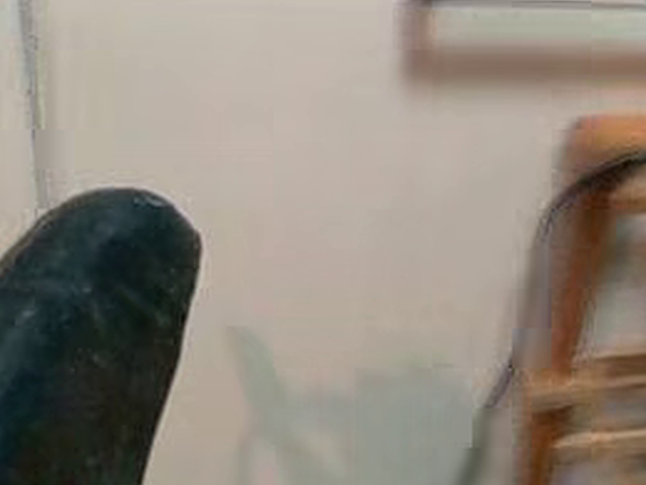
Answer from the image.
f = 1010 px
camera distance difference the spot at [403, 16] vs the spot at [68, 434] - 401 mm
d(the spot at [403, 16], the spot at [607, 394]) - 273 mm
depth reading for the spot at [401, 364] - 596 mm
depth at the spot at [296, 419] - 622 mm
distance camera to the spot at [572, 73] - 489 mm
